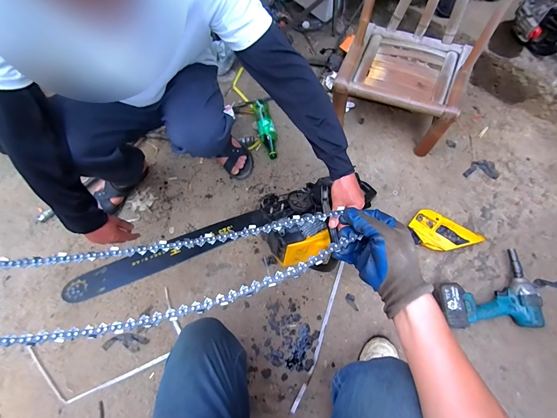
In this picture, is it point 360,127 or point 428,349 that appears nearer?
point 428,349

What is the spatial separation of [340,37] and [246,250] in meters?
0.93

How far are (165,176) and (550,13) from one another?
1332mm

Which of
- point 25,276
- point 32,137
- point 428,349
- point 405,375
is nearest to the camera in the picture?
point 428,349

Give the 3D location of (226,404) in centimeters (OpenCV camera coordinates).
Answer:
(-9.3, 35.4, 50.4)

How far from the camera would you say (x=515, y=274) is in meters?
0.76

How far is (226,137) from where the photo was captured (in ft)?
2.29

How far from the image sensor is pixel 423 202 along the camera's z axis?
2.913 ft

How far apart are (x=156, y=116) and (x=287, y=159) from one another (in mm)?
449

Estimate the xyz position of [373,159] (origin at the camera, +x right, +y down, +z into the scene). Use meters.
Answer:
(0.329, -0.170, 0.960)

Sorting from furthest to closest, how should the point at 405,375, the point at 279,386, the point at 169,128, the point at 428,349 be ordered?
the point at 279,386 > the point at 169,128 > the point at 405,375 > the point at 428,349

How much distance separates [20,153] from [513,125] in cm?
136.9

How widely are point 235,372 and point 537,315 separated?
0.75 metres

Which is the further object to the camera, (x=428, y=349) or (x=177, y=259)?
(x=177, y=259)

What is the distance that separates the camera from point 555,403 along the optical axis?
26.55 inches

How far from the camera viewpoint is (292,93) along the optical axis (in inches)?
22.62

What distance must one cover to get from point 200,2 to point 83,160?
1.371 ft

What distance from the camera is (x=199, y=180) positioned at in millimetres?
1024

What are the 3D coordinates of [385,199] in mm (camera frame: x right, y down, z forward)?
(350, -30, 908)

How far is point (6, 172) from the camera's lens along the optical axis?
1091mm

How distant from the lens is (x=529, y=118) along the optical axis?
93.9 cm

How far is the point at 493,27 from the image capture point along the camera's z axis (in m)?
0.72

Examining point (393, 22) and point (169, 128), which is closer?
point (169, 128)
